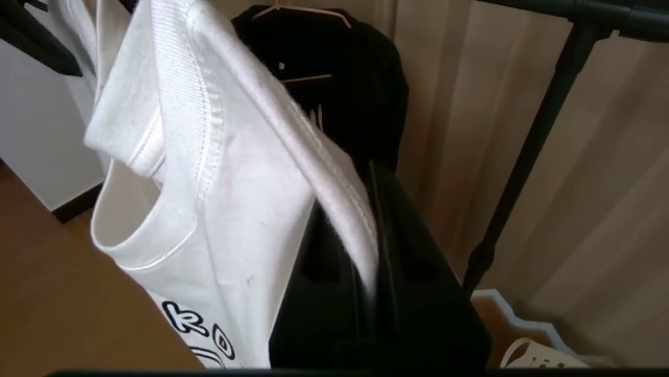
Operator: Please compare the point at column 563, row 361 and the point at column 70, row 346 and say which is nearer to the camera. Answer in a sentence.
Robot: In the depth comparison of the point at column 563, row 361 and the point at column 70, row 346, the closer one is the point at column 563, row 361.
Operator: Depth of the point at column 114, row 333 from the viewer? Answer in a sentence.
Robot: From where the picture was taken, the point at column 114, row 333 is about 130 centimeters away.
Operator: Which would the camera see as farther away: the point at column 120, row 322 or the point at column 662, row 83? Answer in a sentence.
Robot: From the camera's viewpoint, the farther of the point at column 120, row 322 and the point at column 662, row 83 is the point at column 120, row 322.
